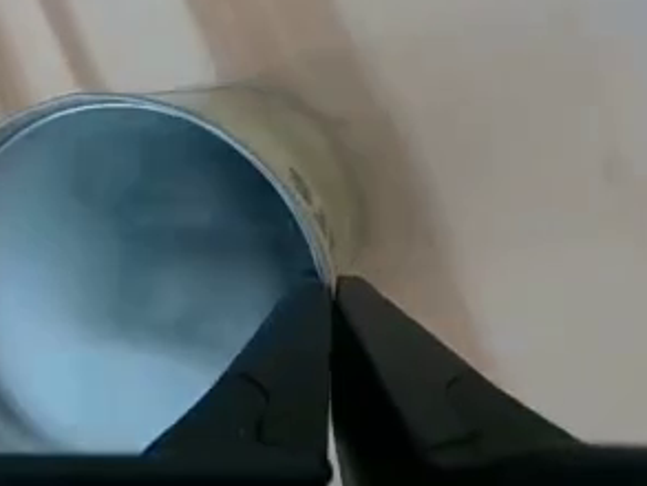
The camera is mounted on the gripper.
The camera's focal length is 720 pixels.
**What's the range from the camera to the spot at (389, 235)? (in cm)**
From where the picture was taken, the spot at (389, 235) is about 17.9 centimeters away.

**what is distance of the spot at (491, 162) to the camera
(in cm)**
The spot at (491, 162) lies at roughly 17.0 centimeters from the camera.

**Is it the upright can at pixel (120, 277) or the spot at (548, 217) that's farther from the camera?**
Comparing how far the upright can at pixel (120, 277) and the spot at (548, 217) are from the camera, the farther is the spot at (548, 217).

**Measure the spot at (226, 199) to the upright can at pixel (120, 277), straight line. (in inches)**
As the crow flies, the spot at (226, 199) to the upright can at pixel (120, 277) is 0.9 inches.

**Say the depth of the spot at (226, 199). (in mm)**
The distance between the lens and the spot at (226, 199) is 116 millimeters.

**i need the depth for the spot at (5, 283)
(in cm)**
Looking through the camera, the spot at (5, 283) is about 11.6 centimeters away.

